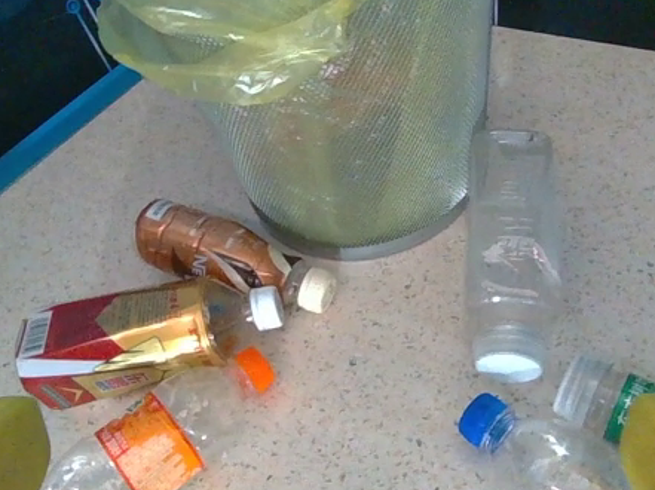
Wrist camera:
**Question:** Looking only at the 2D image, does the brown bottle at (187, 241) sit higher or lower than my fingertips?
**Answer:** The brown bottle at (187, 241) is higher in the 2D image.

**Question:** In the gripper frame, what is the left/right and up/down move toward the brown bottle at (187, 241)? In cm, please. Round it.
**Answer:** It's 11 cm left and 15 cm down.

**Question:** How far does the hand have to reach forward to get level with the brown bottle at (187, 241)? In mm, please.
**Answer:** About 318 mm, forward only.

